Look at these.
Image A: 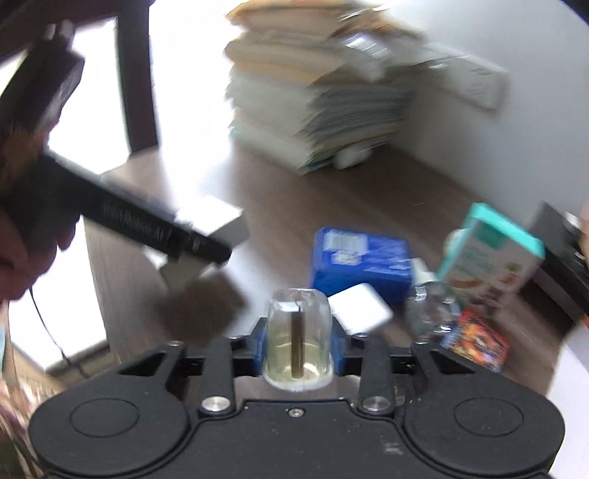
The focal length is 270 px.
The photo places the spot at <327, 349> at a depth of 11 cm.
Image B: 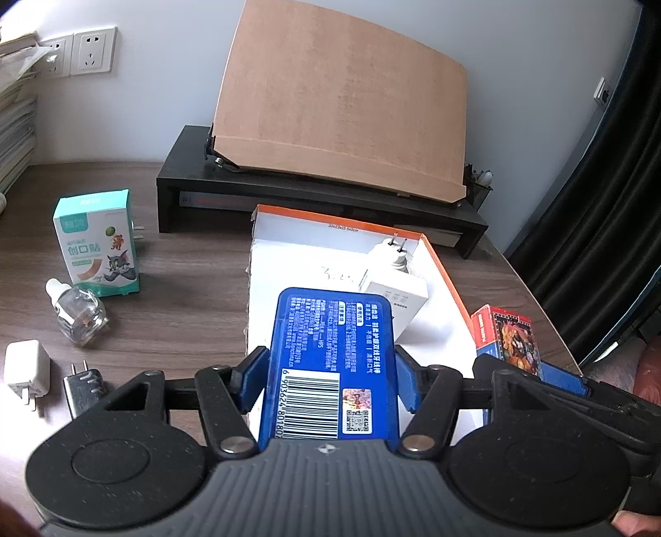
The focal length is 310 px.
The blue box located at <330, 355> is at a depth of 13 cm.
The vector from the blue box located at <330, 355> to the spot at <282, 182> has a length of 27 cm.
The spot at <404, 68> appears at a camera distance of 39 cm.
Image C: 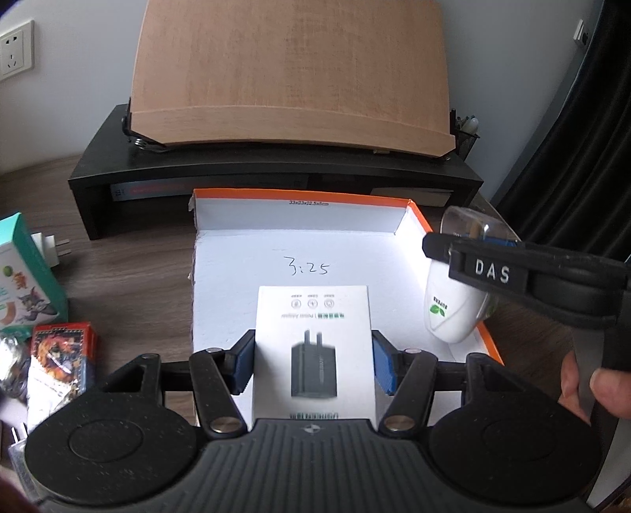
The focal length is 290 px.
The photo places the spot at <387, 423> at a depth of 6 cm.
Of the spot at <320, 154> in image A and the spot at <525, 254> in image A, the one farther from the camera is the spot at <320, 154> in image A.
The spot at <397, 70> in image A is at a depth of 36 cm.
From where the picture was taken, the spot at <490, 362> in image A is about 17 cm away.
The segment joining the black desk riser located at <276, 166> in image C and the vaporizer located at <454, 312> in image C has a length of 19 cm.
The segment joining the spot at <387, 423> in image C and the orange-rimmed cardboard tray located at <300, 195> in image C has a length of 24 cm.
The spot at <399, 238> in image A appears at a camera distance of 30 cm.
